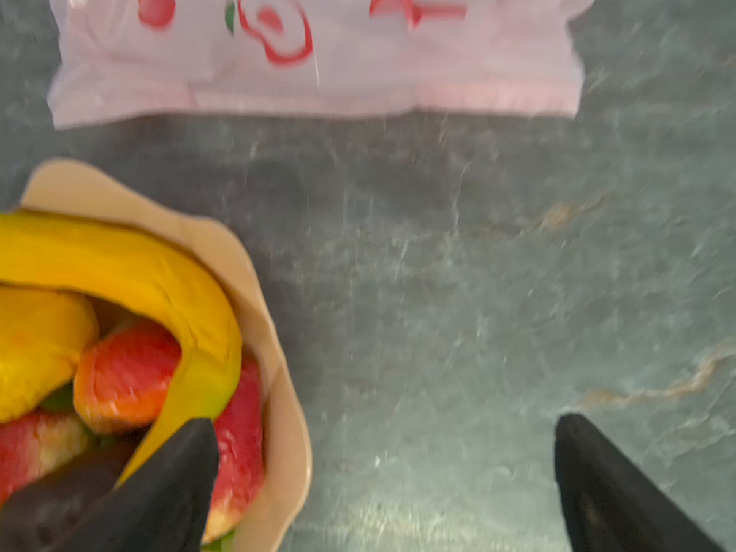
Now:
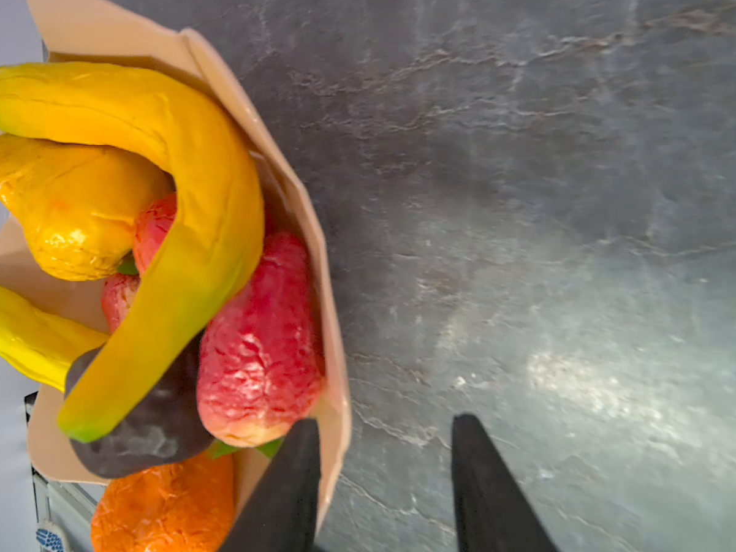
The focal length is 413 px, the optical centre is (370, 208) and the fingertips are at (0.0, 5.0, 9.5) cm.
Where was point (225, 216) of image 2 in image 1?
[231, 341]
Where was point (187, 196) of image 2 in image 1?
[197, 329]
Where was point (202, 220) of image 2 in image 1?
[215, 344]
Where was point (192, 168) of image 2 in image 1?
[198, 309]
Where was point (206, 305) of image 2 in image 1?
[220, 400]
